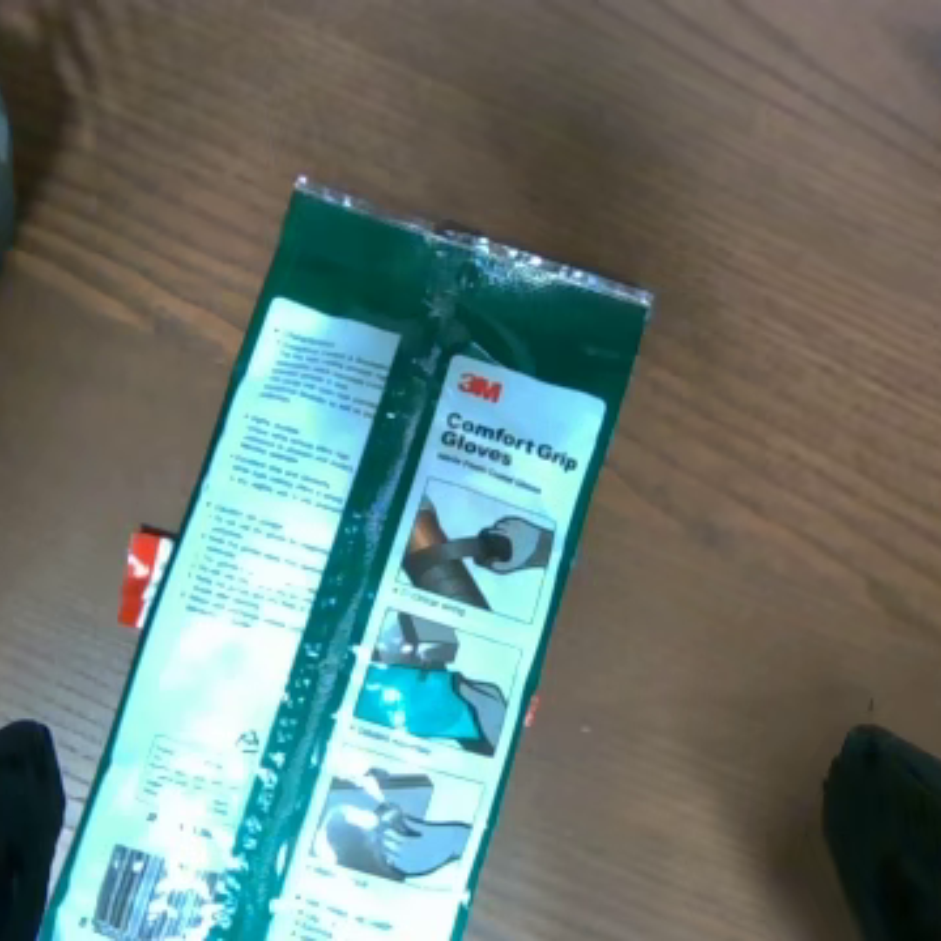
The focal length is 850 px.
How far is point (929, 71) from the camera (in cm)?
37.6
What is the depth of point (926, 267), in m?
0.363
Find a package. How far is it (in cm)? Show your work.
Location: (294, 801)
Endpoints: (173, 559), (537, 673)
Size in the image = sqrt((537 - 173)**2 + (673 - 559)**2) = 381 px
Physical size ~ 13.3 cm
Depth = focal length * physical size / size in the image = 850 * 13.3 / 381 = 29.7 cm
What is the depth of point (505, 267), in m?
0.320
